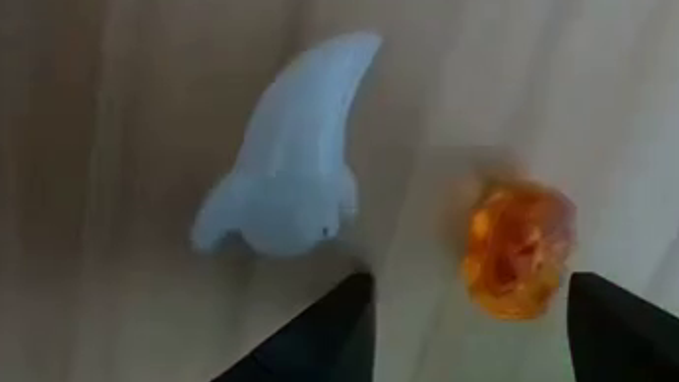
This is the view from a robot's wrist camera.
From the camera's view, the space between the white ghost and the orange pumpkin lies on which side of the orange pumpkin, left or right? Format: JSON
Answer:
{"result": "left"}
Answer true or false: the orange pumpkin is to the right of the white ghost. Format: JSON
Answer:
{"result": "true"}
